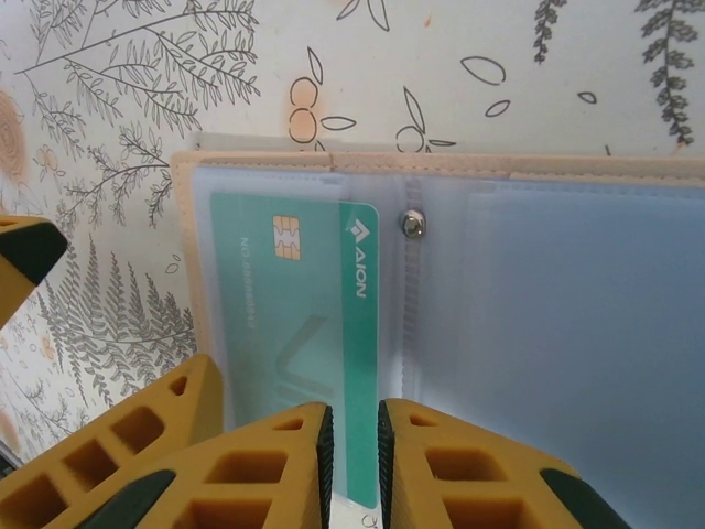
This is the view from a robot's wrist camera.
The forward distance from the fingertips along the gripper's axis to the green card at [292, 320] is 2 cm.
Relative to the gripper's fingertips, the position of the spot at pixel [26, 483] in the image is lower.
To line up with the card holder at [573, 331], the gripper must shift right.
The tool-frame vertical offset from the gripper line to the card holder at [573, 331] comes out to 2 cm up.
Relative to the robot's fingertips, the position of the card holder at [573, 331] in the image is higher.
